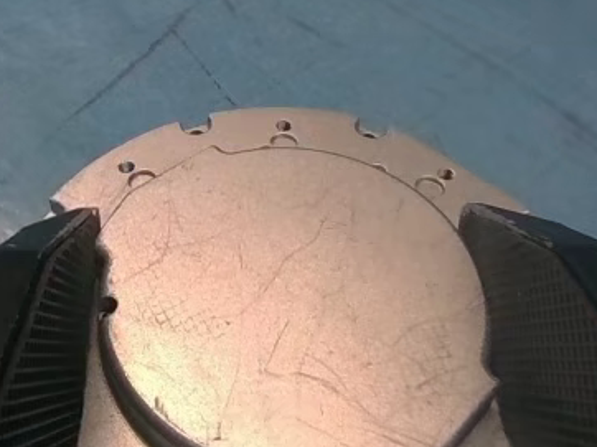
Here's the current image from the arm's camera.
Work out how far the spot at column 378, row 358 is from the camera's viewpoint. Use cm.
9.2 cm
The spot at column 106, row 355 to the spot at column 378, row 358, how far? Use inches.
1.5 in
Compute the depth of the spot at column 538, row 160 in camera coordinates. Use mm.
200 mm
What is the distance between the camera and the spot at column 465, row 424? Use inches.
3.5 in
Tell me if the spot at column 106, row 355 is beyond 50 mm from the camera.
Yes
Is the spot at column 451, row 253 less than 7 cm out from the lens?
No
